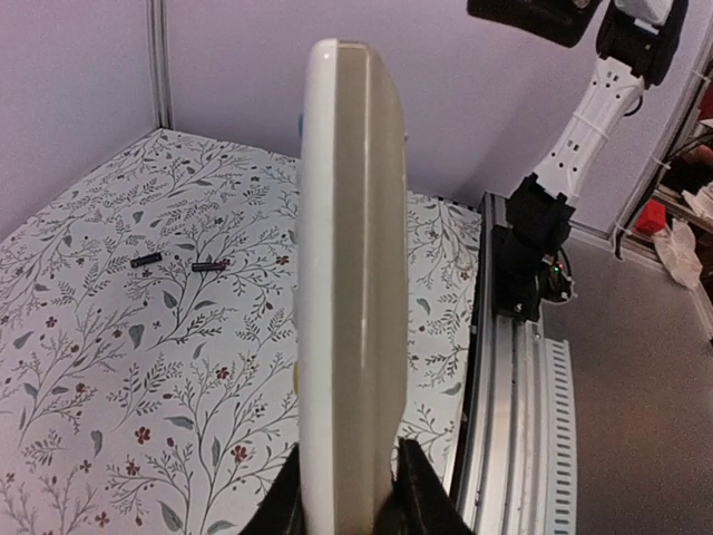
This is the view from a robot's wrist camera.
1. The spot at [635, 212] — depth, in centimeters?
Around 60.1cm.
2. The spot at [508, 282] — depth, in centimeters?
Around 50.4cm.
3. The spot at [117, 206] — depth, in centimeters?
Around 52.7cm.
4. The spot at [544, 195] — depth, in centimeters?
Around 43.3cm.
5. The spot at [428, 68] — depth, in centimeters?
Around 58.1cm.
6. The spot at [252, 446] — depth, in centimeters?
Around 31.2cm.
